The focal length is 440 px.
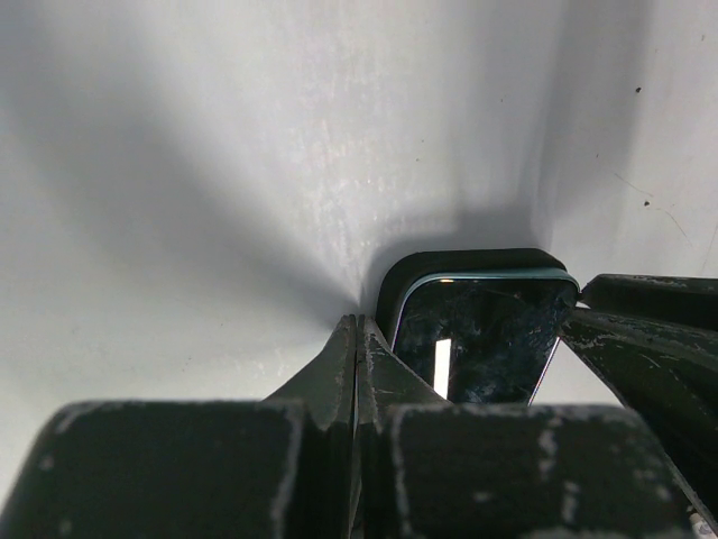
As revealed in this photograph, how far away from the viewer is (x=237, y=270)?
0.415 feet

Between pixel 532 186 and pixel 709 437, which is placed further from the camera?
pixel 532 186

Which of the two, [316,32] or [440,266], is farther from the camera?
[440,266]

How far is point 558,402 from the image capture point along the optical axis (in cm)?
21.9

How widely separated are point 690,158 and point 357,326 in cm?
15.2

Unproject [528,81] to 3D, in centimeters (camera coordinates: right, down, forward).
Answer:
(5.2, -5.6, 13.2)

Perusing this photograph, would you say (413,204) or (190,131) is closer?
(190,131)

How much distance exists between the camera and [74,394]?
0.127m

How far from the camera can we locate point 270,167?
11.7 cm

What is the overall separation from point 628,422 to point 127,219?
11.3 centimetres

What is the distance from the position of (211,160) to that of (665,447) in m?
0.156

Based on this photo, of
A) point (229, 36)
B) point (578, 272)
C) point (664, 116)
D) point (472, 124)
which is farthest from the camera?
point (578, 272)

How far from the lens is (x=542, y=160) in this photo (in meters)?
0.147

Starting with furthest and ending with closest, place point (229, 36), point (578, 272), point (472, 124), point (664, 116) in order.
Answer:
1. point (578, 272)
2. point (664, 116)
3. point (472, 124)
4. point (229, 36)

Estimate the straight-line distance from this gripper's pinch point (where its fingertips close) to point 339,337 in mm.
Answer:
30

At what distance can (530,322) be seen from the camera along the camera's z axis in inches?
6.26

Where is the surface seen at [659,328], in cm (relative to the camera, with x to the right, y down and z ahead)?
(8.4, 1.7, 12.0)

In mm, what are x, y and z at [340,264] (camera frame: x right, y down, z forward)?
(-6, -1, 138)

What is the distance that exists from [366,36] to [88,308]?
4.00 inches

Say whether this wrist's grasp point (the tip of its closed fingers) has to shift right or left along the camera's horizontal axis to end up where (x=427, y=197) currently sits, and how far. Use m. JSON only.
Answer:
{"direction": "right", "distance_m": 0.024}

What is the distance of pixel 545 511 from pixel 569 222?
0.155m

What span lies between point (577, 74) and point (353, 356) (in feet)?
0.367

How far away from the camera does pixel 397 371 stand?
3.74 inches

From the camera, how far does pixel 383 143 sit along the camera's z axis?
12.4 centimetres

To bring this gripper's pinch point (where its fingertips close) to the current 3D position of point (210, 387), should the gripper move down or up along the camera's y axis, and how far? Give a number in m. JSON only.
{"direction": "down", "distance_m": 0.021}

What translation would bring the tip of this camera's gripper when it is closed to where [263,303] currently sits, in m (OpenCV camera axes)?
(-0.027, -0.007, -0.015)

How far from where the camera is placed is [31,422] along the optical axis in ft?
0.413
